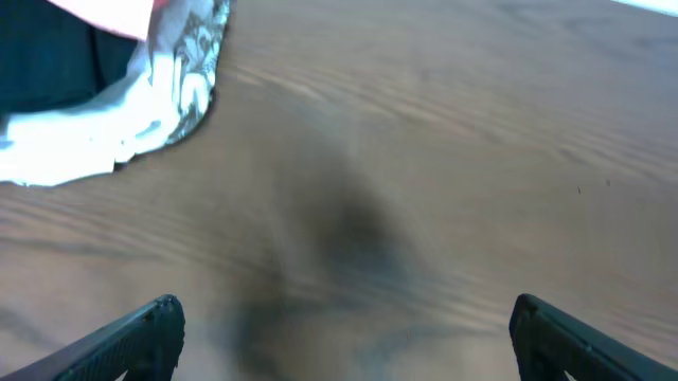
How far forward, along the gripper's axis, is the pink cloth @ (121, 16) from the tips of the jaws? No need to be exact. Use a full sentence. In the gripper's forward direction, the gap from the tips to the pink cloth @ (121, 16) measures 0.15 m.
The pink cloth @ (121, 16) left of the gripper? Yes.
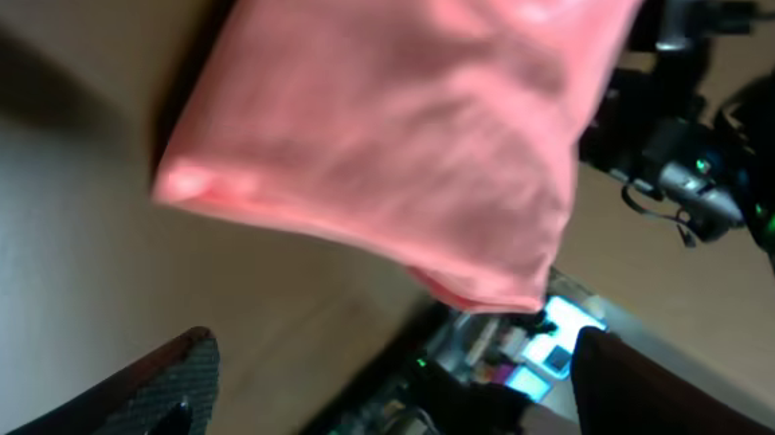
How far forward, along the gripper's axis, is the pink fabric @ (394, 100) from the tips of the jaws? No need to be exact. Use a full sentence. In the gripper's forward direction, the gap from the tips to the pink fabric measures 0.04 m.
